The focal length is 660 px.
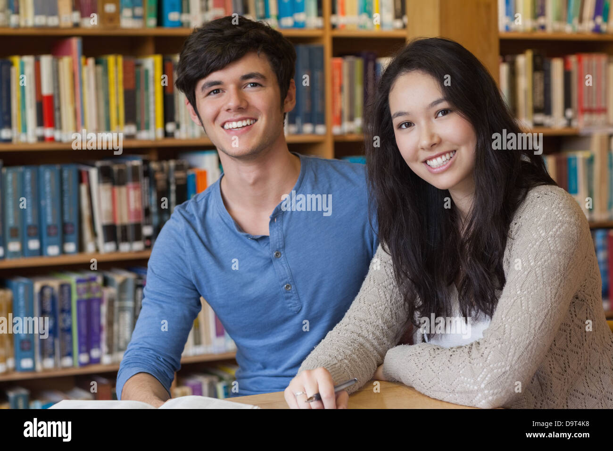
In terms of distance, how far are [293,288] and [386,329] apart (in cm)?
26

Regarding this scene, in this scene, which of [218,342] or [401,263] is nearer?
[401,263]

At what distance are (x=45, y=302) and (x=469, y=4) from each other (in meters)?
1.76

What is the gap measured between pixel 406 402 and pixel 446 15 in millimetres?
1346

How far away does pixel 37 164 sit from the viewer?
2.58 m

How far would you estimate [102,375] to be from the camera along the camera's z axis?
2.61 meters

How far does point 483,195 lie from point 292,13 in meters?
1.57

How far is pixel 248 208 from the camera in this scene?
1.59 metres

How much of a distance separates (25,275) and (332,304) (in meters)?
1.56

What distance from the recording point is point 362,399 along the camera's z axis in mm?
1113

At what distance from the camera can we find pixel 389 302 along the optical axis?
1343 mm

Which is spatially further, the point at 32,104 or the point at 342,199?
the point at 32,104

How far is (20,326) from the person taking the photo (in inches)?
91.1

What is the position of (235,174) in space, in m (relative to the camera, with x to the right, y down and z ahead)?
(-0.17, -0.12, 1.58)

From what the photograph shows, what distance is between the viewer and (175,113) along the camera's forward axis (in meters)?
2.48

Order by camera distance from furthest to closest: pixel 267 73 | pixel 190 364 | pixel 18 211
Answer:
1. pixel 190 364
2. pixel 18 211
3. pixel 267 73

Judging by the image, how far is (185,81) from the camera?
1594mm

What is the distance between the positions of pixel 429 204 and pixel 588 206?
1861 mm

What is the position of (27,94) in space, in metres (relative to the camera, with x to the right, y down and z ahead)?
(-0.97, -0.46, 2.30)

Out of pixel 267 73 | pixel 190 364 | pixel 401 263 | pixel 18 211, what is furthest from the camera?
pixel 190 364

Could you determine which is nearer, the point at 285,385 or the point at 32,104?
the point at 285,385

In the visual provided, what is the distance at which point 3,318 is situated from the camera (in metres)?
2.31

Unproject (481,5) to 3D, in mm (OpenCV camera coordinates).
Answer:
(547, -687, 2062)
